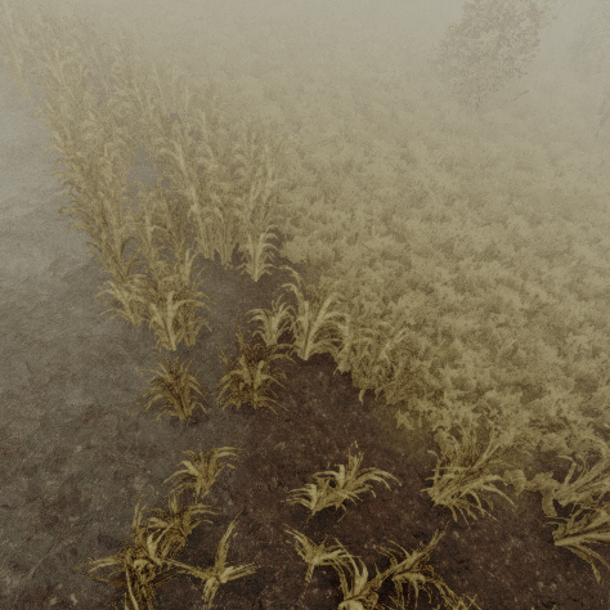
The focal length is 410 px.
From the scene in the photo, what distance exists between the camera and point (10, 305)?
6.81 metres

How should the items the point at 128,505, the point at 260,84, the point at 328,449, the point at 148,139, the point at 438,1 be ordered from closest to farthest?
1. the point at 128,505
2. the point at 328,449
3. the point at 148,139
4. the point at 260,84
5. the point at 438,1

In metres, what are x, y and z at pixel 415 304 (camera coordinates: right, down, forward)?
(1.89, -0.02, 6.96)

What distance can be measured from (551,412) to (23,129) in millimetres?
12286

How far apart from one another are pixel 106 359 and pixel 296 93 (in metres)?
9.02

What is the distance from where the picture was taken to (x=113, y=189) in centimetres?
787

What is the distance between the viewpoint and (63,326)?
263 inches

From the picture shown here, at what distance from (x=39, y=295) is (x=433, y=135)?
9.91m

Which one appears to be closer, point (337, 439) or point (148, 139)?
point (337, 439)

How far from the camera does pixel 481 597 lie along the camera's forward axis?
498cm

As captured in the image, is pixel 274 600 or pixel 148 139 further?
pixel 148 139

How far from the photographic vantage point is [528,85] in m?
13.8

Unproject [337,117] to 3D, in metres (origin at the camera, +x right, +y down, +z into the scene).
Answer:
(0.97, -5.43, 11.67)

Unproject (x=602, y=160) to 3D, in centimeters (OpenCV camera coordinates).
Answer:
(869, -423, 1154)

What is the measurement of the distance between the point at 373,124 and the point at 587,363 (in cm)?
792

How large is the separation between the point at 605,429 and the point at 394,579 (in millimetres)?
4188

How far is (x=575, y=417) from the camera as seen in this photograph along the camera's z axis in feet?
20.8

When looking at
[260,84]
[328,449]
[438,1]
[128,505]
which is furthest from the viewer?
[438,1]

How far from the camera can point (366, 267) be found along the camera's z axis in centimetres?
756

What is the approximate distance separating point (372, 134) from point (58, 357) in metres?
8.73

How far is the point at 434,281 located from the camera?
752cm

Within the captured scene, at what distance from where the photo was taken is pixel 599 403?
6.52 m

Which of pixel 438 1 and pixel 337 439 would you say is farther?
pixel 438 1
